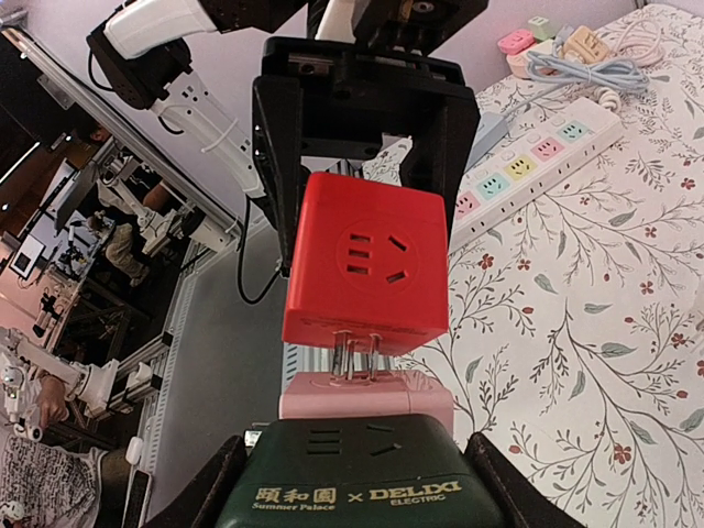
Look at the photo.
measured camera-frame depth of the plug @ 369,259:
13.6 cm
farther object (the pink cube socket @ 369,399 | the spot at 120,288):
the spot at 120,288
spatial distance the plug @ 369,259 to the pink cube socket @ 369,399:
5.0 cm
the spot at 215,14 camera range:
22.1 cm
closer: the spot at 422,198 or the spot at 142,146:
the spot at 422,198
